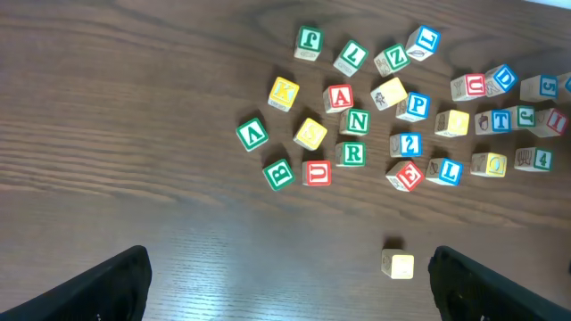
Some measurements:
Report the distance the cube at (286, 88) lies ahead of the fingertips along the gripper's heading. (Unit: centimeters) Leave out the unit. 29.1
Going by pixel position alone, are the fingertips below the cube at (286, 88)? yes
